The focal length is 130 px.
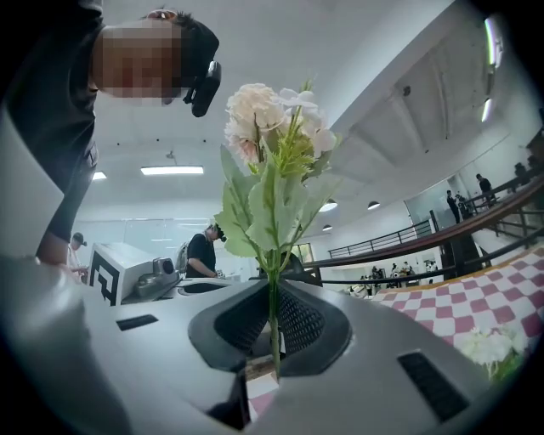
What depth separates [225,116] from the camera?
6.988 feet

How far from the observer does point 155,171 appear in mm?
1959

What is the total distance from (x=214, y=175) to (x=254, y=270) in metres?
2.912

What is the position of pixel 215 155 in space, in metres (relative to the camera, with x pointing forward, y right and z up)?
(2.983, -1.461, 1.563)

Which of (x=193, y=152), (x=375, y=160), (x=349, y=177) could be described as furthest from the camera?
(x=349, y=177)

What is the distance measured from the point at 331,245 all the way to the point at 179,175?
7322 millimetres

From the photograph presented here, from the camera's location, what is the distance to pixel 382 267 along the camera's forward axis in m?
4.584

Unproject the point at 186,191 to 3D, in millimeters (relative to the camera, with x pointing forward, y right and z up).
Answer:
(3369, -2540, 731)

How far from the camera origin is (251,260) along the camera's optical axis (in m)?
3.489

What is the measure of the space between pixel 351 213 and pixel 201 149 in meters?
6.420

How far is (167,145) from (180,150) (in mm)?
341

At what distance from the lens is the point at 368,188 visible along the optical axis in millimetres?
4808

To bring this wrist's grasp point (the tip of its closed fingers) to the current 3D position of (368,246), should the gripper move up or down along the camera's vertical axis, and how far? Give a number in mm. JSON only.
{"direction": "down", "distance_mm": 1345}

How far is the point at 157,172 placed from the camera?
1.987 meters

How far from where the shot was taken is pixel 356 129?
2282 mm

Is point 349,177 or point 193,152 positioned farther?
point 349,177

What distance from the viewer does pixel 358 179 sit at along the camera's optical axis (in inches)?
169.44

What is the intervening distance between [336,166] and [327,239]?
4297mm

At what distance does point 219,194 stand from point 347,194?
205.51 inches

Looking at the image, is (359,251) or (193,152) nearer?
(193,152)

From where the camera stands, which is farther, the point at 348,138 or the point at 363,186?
the point at 363,186

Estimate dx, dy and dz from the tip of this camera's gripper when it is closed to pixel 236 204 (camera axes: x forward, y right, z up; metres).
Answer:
(0.002, -0.023, 0.063)

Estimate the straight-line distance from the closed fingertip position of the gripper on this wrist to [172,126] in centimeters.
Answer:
342.7

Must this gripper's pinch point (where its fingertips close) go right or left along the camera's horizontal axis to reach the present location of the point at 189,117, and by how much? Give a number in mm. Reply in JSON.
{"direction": "left", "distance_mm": 1662}

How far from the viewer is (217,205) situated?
357.5 centimetres

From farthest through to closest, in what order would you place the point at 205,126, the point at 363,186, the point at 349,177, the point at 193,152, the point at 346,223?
1. the point at 346,223
2. the point at 363,186
3. the point at 349,177
4. the point at 193,152
5. the point at 205,126

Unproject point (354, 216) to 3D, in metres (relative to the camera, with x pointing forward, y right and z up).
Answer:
(5.485, 3.910, -0.006)
